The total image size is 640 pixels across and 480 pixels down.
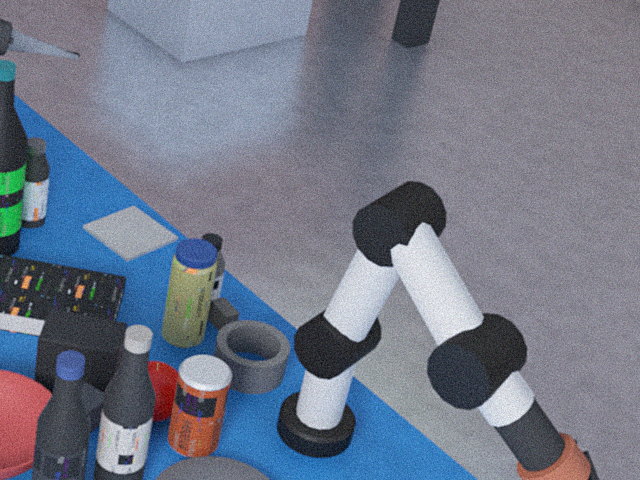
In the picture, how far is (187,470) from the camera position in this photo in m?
1.617

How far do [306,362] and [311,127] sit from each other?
94.28 inches

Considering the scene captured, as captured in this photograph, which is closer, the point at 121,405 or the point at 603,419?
the point at 121,405

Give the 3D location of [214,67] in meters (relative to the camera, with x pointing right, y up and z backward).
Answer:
(-0.339, 0.555, -4.185)

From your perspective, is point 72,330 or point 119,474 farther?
point 72,330

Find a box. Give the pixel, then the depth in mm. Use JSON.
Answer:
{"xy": [82, 339], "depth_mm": 1664}

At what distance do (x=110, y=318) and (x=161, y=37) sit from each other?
99.45 inches

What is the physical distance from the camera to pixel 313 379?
5.440 ft

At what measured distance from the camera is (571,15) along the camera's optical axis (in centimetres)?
514.3

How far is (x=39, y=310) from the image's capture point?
1.792 meters

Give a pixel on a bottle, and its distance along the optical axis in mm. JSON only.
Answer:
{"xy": [127, 412], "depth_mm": 1500}

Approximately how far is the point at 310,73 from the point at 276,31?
22.7 cm

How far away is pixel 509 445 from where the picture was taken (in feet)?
4.726

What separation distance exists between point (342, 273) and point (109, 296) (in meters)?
1.559

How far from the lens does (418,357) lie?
10.280ft

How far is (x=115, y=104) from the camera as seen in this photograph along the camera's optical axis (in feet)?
12.679

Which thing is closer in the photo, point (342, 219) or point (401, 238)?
point (401, 238)

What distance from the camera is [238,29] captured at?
4263mm

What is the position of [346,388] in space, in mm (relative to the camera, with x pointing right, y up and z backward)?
(34, -191, -1671)
